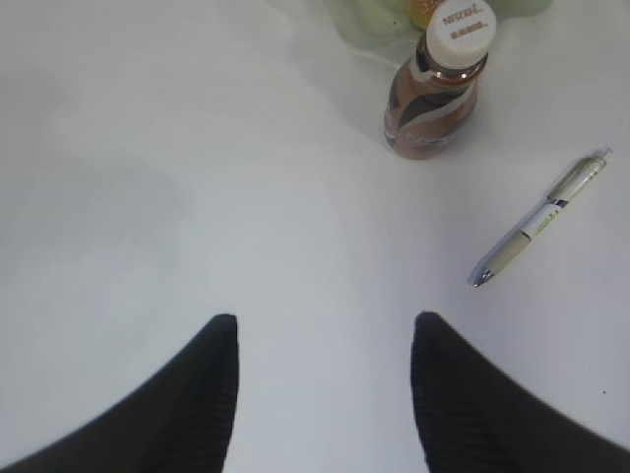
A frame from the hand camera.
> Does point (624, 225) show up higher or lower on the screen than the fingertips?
Higher.
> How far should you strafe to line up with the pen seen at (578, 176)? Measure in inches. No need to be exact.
8 in right.
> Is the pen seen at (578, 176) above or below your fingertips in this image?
Above.
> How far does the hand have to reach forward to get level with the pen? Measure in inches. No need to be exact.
10 in.
